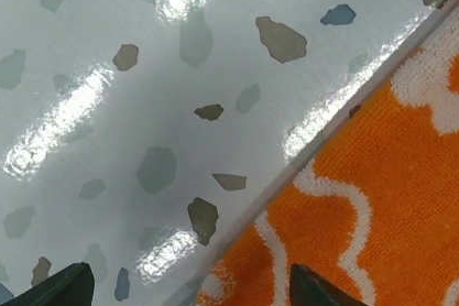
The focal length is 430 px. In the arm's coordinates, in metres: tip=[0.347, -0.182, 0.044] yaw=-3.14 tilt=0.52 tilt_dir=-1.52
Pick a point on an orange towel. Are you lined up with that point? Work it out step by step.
Orange towel: pixel (424, 208)
Where the gripper would land: (193, 236)
Gap right in the picture ~ 0.090 m
Gap up in the picture ~ 0.016 m
Picture right, in the arm's axes = (cos(yaw), sin(yaw)) = (cos(-3.14), sin(-3.14)) = (-1.000, -0.002)
Picture up, in the arm's axes = (-sin(yaw), cos(yaw)) = (0.002, -1.000)
Move = gap right * picture right + gap up * picture up = 0.090 * (-1.000, -0.002) + 0.016 * (0.002, -1.000) = (-0.090, -0.016) m
Goal = tip + move = (0.347, -0.182) + (-0.090, -0.016) = (0.257, -0.198) m
Distance to move = sqrt((-0.090)**2 + (-0.016)**2) = 0.091 m
Lined up (within 0.02 m)? 0.091 >= 0.02, so no
